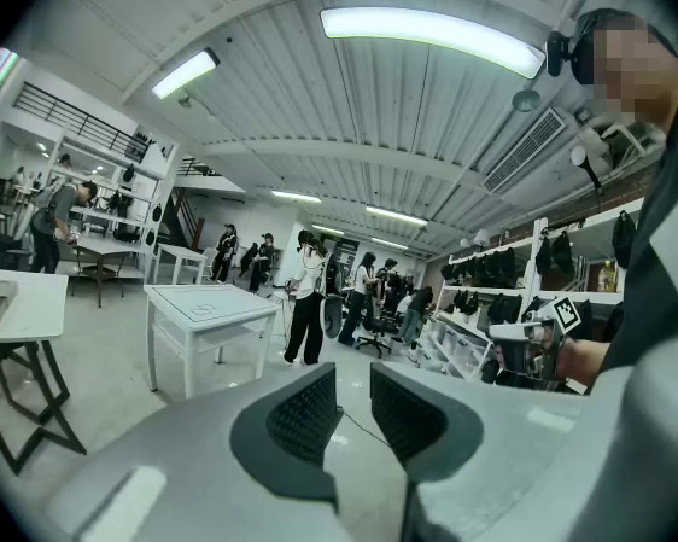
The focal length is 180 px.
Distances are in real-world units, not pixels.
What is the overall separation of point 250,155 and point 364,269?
3.040 m

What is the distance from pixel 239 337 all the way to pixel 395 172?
2.805 metres

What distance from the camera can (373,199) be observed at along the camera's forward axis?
3677 millimetres

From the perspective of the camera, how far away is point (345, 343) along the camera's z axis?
9.772 ft

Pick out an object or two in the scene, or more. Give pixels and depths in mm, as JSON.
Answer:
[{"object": "table", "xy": [209, 314], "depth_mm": 840}]

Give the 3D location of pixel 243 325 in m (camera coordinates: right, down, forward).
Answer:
(-0.733, 0.411, 1.290)

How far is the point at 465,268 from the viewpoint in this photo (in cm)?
195.2

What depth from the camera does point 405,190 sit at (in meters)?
2.883

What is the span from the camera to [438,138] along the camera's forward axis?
61.13 inches

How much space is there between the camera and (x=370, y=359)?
8.440 ft

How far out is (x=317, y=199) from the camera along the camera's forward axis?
3.465m

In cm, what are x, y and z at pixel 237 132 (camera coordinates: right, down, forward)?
(-166.6, -221.9, 234.7)

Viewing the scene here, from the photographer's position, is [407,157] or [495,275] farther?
[407,157]

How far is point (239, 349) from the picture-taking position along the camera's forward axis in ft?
6.087

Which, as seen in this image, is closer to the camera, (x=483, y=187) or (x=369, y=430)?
(x=369, y=430)

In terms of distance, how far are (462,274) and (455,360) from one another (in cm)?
104.7

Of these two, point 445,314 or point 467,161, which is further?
point 445,314

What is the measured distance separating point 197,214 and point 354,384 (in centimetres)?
689.5
